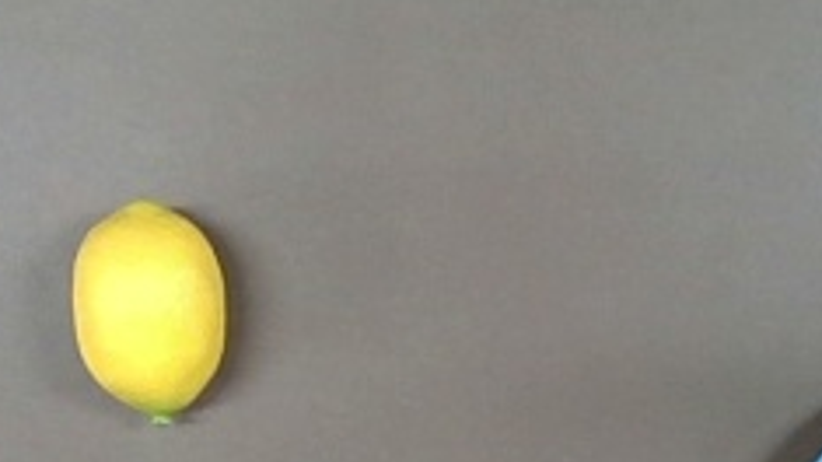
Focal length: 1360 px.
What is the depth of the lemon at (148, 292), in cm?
55.5
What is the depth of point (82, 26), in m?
0.589
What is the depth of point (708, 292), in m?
0.590
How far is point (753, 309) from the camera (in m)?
0.590
